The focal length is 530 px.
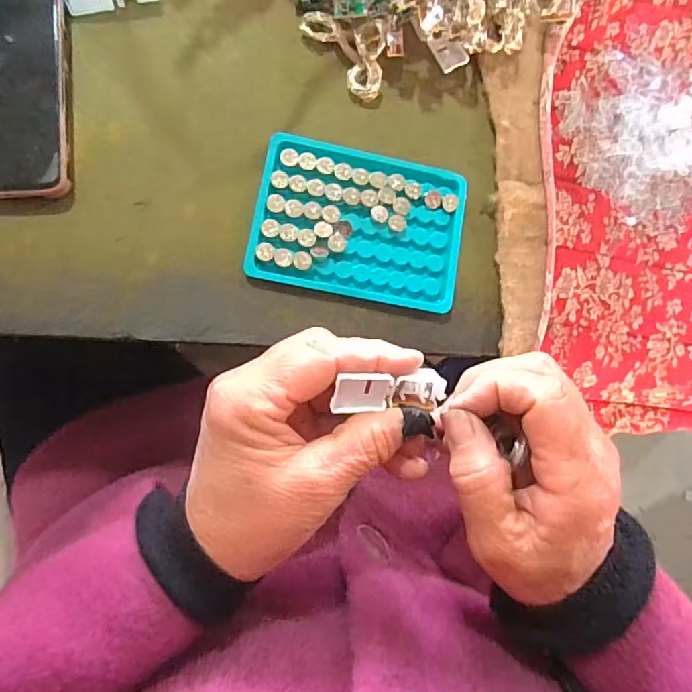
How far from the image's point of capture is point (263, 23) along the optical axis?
34.2cm

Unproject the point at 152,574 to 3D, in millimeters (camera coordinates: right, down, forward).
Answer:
(-79, 93, 226)

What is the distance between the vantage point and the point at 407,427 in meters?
0.25

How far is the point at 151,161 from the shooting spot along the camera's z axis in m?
0.33

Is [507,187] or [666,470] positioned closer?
[507,187]

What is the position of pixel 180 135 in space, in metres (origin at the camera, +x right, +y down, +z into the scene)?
(-0.105, -0.134, 0.329)

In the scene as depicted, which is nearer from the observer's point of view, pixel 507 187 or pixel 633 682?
pixel 633 682

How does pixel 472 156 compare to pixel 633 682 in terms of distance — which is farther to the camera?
pixel 472 156

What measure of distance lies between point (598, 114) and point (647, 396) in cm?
19.9

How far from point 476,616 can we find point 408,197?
0.25m

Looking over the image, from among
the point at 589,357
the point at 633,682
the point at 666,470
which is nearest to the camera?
the point at 633,682

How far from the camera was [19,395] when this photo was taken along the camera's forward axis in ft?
1.53

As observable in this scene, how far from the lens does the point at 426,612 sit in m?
0.30

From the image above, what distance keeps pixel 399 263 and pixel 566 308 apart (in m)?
0.11

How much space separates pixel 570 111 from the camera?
0.36 metres

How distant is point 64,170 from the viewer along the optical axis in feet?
1.00

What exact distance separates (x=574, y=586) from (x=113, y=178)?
0.33 meters

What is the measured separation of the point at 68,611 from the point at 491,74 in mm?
388

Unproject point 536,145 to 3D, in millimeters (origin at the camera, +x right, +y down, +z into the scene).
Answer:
(130, -137, 351)

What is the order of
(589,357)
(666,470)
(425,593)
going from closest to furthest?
(425,593), (589,357), (666,470)

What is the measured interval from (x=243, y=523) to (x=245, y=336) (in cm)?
12.8

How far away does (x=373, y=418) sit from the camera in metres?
0.24

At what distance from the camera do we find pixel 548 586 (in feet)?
0.79
